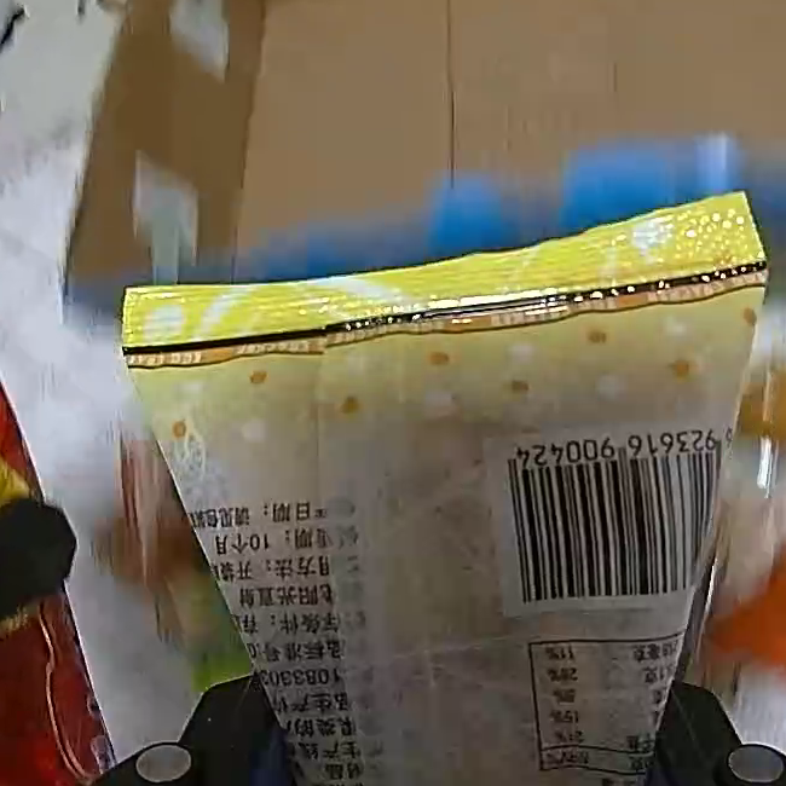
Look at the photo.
**Question:** If I add a logo on one half, which half keeps it off the barcode, right or left?
**Answer:** left

**Question:** If something is placed just left of the barcode in the picture, is it on the side of the barcode that faces the noodle packet near (445,478)?
**Answer:** yes

